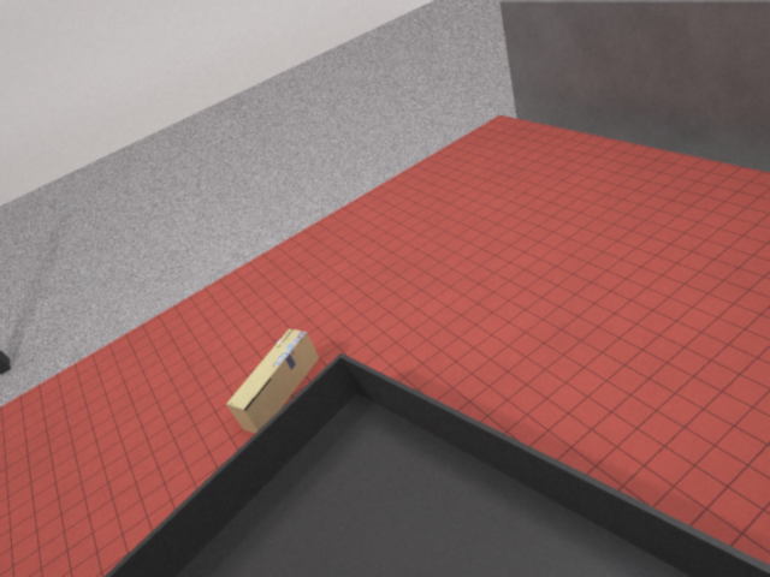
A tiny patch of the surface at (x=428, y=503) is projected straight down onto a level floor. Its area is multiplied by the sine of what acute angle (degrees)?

90°

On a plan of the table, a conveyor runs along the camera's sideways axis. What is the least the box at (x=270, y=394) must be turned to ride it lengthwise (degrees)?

61°

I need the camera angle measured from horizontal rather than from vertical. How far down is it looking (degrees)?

36°

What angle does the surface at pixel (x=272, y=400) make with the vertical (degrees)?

0°

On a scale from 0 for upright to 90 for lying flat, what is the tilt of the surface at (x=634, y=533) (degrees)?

0°

